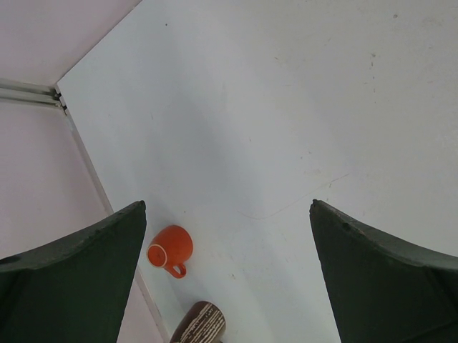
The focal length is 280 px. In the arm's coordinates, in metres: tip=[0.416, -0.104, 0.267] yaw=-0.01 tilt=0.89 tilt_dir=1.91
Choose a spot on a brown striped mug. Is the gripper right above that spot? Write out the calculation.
Brown striped mug: at (201, 324)
Spot straight below the gripper: (302, 175)
Offset right in the picture ≈ -0.140 m
Offset up in the picture ≈ -0.222 m
Picture right, in the arm's axes = (cos(yaw), sin(yaw)) = (cos(-0.01), sin(-0.01)) = (1.000, -0.010)
Picture up, in the arm's axes = (-sin(yaw), cos(yaw)) = (0.010, 1.000)
Move = offset right * picture right + offset up * picture up = -0.140 * (1.000, -0.010) + (-0.222) * (0.010, 1.000) = (-0.142, -0.221) m
New position = tip + move = (0.416, -0.104) + (-0.142, -0.221) = (0.274, -0.325) m
Length of the move = sqrt((-0.142)^2 + (-0.221)^2) = 0.263 m
Lined up (within 0.02 m)? 0.263 >= 0.02, so no
